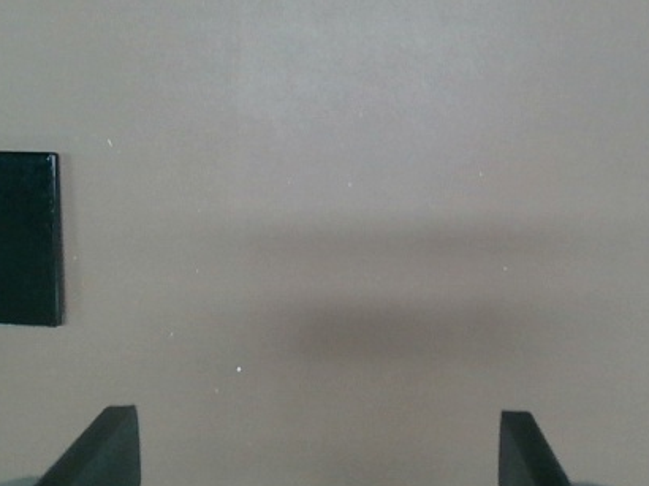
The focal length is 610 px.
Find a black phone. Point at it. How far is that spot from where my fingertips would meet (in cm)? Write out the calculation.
Where the fingertips would meet: pixel (326, 425), depth ≈ 16.4 cm
Black phone: pixel (19, 246), depth ≈ 54.2 cm
Ahead = object depth - fingertip depth = 54.2 - 16.4 = 37.8 cm
Right of the fingertips ≈ -29.8 cm
Down from the fingertips ≈ -2.0 cm
Distance = sqrt(ahead^2 + right^2 + down^2) = sqrt(37.8^2 + (-29.8)^2 + (-2.0)^2) = 48.2 cm
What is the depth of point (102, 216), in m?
0.55
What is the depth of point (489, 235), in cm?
54.1
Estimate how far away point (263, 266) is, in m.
0.55
